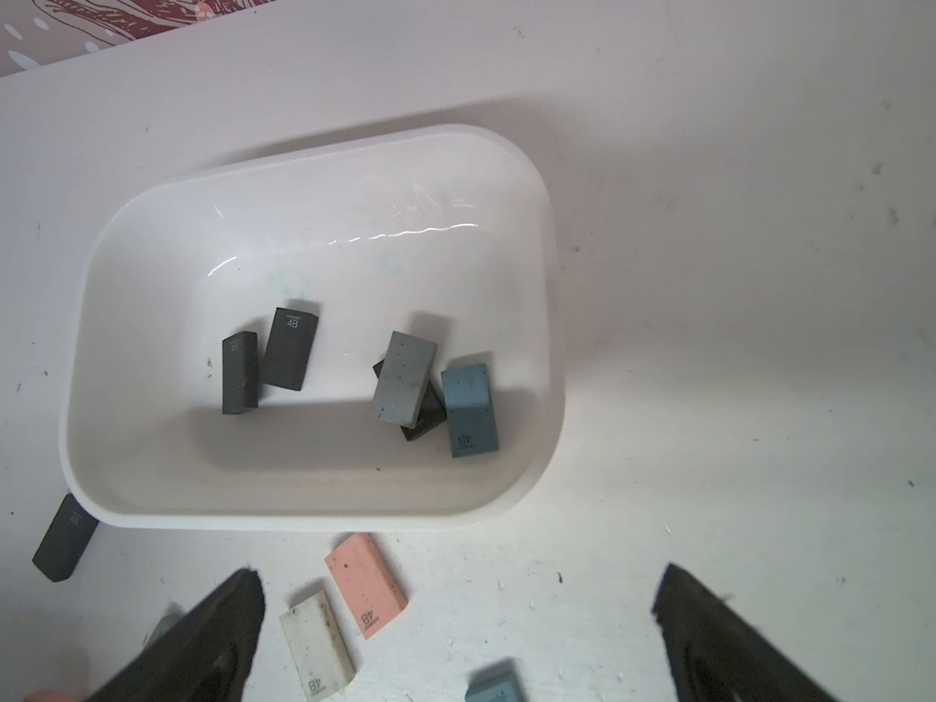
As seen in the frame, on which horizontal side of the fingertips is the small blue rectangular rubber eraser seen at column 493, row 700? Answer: right
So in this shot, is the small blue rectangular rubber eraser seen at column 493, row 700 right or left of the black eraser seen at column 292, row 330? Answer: right
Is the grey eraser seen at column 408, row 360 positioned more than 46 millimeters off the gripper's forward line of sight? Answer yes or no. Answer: No.
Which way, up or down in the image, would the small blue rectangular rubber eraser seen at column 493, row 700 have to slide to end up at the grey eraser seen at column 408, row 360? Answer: up
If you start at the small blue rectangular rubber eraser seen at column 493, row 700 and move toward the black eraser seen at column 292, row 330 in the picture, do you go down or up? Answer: up
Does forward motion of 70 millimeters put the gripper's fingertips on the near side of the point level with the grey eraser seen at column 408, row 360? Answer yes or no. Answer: Yes.
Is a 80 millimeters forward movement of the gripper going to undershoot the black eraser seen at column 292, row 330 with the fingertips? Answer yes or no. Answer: Yes.
